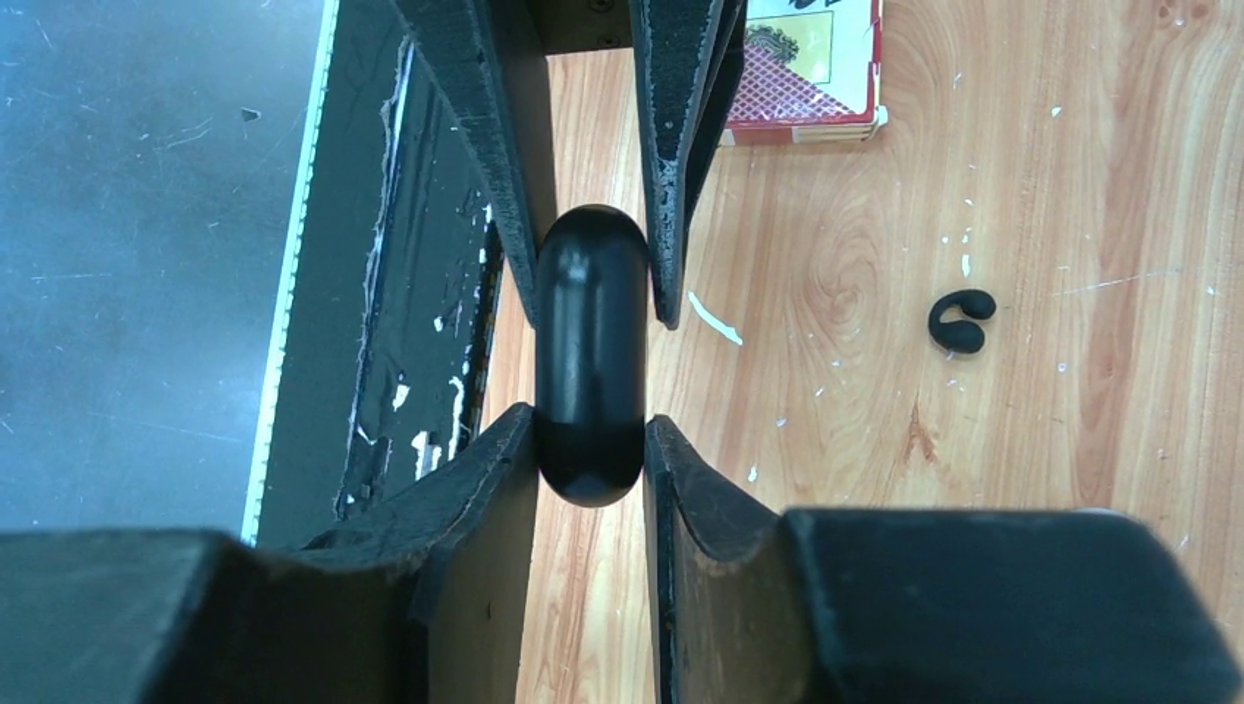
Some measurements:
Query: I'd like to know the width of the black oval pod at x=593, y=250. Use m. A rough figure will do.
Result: Around 0.02 m
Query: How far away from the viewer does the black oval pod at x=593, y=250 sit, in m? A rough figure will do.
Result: Around 0.13 m
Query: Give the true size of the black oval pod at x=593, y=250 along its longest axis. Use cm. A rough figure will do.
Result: Around 6 cm
